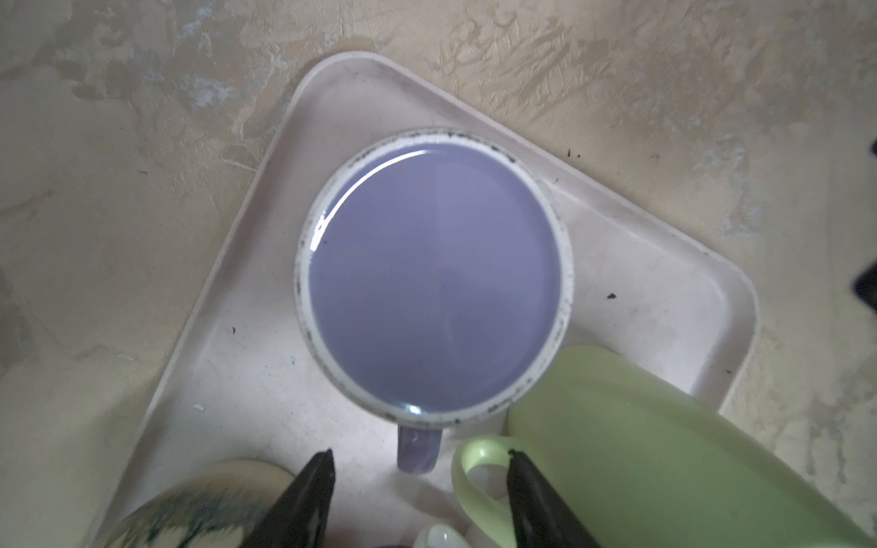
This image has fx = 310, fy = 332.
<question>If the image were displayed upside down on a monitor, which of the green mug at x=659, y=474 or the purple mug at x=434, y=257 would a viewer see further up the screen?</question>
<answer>the green mug</answer>
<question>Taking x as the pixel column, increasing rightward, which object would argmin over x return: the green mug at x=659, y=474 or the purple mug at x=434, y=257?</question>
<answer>the purple mug</answer>
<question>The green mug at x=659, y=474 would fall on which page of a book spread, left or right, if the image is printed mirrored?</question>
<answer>left</answer>
